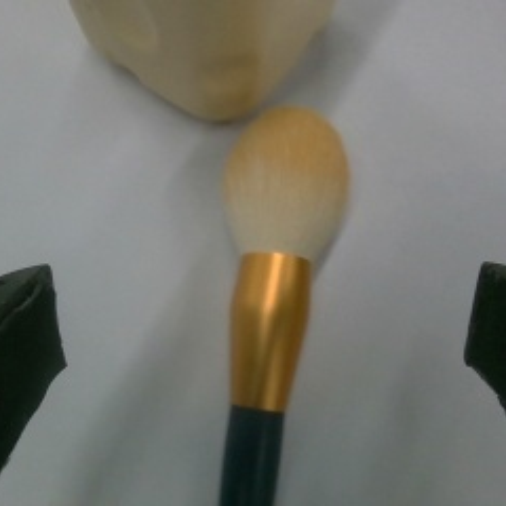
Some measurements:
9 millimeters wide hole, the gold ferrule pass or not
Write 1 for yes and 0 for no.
0
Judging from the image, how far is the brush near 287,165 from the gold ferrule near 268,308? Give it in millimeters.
~42 millimeters
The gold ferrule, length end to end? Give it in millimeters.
~44 millimeters
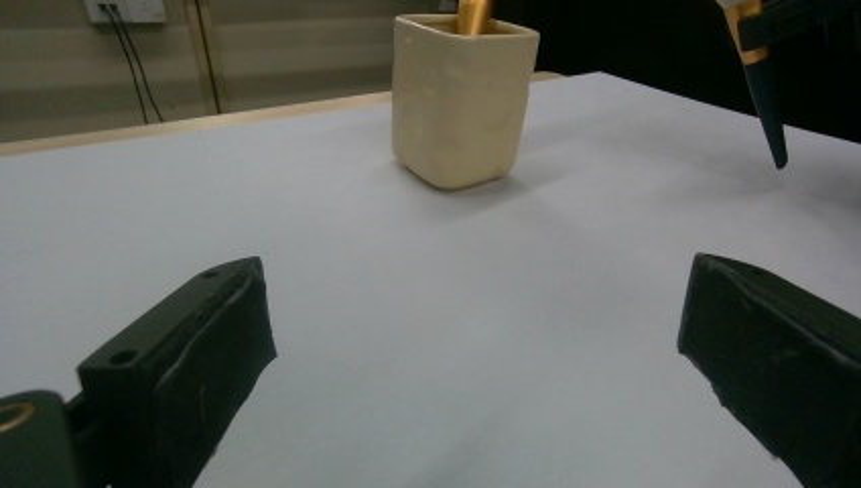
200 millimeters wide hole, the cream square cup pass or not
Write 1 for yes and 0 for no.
1
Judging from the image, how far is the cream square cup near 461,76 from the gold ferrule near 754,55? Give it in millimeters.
~231 millimeters
